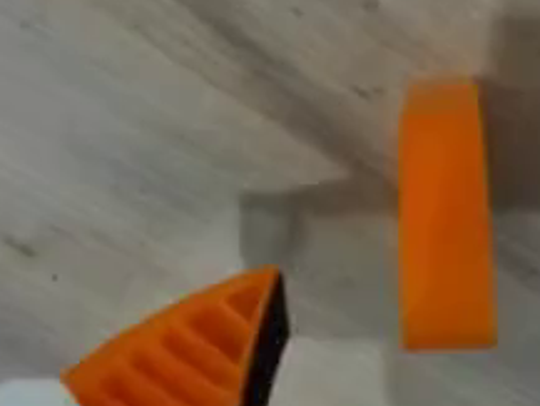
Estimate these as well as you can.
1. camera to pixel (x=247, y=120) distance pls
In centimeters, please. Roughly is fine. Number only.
27
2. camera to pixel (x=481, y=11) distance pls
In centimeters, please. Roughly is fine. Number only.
25
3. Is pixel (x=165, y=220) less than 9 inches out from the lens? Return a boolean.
false
